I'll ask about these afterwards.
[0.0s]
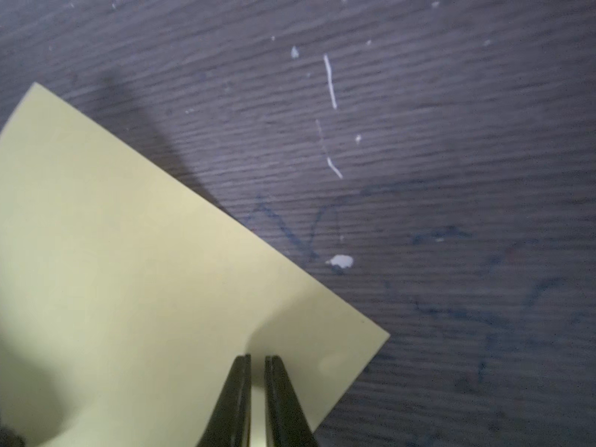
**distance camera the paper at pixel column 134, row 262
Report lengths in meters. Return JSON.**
{"estimate_m": 0.092}

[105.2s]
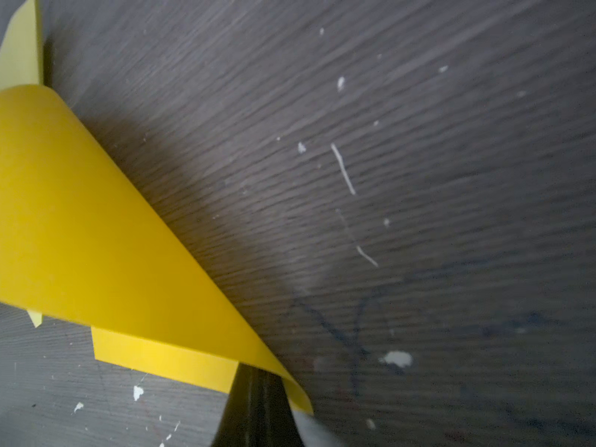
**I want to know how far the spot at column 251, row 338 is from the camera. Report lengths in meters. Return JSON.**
{"estimate_m": 0.093}

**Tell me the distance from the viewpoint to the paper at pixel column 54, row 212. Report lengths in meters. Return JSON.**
{"estimate_m": 0.074}

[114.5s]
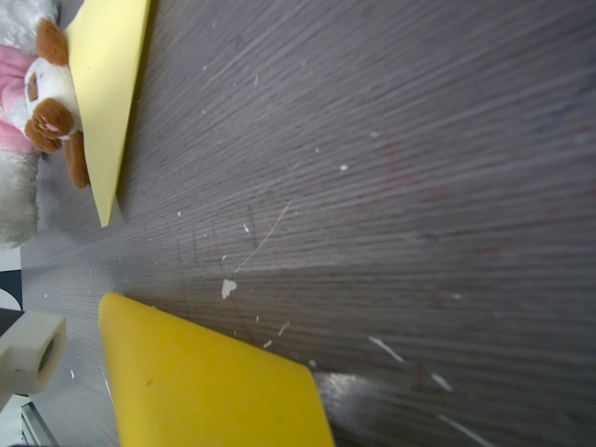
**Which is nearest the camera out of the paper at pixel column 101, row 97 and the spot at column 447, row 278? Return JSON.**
{"estimate": "spot at column 447, row 278"}

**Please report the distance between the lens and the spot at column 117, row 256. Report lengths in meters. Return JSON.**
{"estimate_m": 0.170}

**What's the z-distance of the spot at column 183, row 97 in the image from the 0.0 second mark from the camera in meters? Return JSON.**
{"estimate_m": 0.093}

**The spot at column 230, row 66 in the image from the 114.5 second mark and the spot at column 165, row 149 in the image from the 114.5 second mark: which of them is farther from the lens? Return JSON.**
{"estimate": "spot at column 165, row 149 in the image from the 114.5 second mark"}

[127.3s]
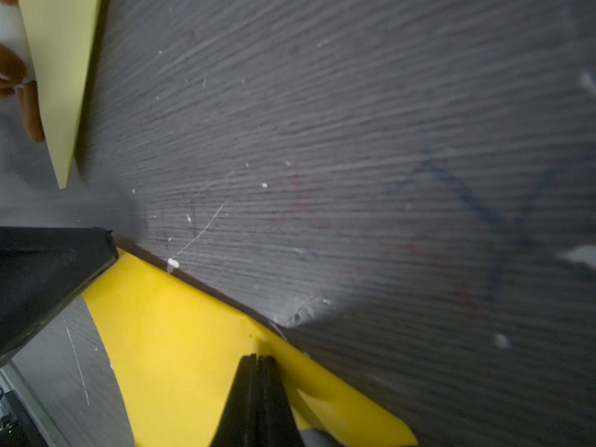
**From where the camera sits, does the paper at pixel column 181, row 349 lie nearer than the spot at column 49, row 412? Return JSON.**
{"estimate": true}

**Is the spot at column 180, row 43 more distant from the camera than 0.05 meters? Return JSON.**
{"estimate": true}

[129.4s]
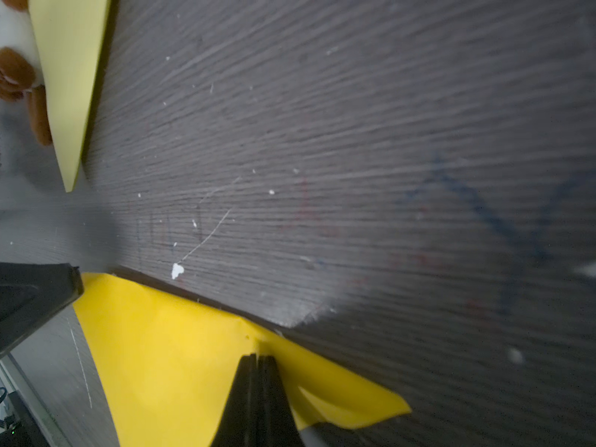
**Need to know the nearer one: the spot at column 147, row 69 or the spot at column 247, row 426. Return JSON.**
{"estimate": "spot at column 247, row 426"}

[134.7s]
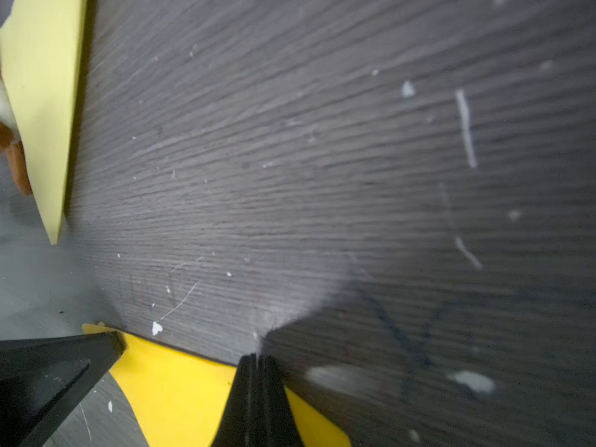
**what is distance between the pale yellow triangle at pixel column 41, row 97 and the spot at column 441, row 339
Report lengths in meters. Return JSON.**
{"estimate_m": 0.245}

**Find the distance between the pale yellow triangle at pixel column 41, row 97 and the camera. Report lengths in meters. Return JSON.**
{"estimate_m": 0.145}

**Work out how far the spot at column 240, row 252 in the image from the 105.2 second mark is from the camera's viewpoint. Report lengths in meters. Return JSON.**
{"estimate_m": 0.099}

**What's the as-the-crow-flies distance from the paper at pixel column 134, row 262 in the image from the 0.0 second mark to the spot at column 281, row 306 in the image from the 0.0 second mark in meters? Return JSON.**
{"estimate_m": 0.061}

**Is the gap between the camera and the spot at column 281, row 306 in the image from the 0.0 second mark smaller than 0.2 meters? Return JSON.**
{"estimate": true}

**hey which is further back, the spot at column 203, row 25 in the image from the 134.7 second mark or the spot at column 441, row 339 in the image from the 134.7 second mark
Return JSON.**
{"estimate": "spot at column 203, row 25 in the image from the 134.7 second mark"}

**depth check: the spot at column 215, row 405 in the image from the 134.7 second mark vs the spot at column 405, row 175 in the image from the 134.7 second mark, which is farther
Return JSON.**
{"estimate": "spot at column 215, row 405 in the image from the 134.7 second mark"}

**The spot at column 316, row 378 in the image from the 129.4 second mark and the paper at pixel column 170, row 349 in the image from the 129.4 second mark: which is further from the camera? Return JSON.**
{"estimate": "paper at pixel column 170, row 349 in the image from the 129.4 second mark"}

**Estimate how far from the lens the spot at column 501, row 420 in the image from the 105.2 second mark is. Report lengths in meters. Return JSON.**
{"estimate_m": 0.073}

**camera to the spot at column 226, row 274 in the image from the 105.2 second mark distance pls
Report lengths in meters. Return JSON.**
{"estimate_m": 0.102}

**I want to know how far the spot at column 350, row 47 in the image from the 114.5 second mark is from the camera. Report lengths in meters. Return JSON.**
{"estimate_m": 0.078}

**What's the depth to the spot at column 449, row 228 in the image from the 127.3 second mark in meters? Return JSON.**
{"estimate_m": 0.068}

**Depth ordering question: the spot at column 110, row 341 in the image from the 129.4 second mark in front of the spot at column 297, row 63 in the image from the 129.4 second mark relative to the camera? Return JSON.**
{"estimate": false}

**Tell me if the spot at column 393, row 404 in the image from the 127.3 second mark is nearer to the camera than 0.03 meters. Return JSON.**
{"estimate": false}

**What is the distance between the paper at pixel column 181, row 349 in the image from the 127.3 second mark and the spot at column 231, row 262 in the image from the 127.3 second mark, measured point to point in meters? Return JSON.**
{"estimate_m": 0.053}

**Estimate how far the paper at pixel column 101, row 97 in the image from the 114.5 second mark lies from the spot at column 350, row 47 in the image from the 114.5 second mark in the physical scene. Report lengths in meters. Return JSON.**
{"estimate_m": 0.171}

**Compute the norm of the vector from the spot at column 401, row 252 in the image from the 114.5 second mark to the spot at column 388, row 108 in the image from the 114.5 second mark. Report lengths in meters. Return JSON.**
{"estimate_m": 0.037}

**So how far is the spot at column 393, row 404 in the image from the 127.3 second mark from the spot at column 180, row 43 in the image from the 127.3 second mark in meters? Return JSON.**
{"estimate_m": 0.150}

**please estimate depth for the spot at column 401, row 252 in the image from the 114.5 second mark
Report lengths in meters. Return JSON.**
{"estimate_m": 0.073}

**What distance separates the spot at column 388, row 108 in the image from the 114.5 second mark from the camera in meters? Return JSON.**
{"estimate_m": 0.074}

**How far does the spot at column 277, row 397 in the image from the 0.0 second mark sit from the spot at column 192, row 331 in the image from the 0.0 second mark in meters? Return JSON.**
{"estimate_m": 0.043}

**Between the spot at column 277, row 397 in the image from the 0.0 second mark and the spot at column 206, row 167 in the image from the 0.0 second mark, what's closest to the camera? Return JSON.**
{"estimate": "spot at column 277, row 397 in the image from the 0.0 second mark"}

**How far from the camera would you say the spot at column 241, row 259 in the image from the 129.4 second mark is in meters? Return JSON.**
{"estimate_m": 0.101}

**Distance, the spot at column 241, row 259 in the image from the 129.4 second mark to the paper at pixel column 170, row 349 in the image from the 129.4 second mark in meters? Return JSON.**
{"estimate_m": 0.065}

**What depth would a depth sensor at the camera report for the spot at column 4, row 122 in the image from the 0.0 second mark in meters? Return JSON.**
{"estimate_m": 0.106}

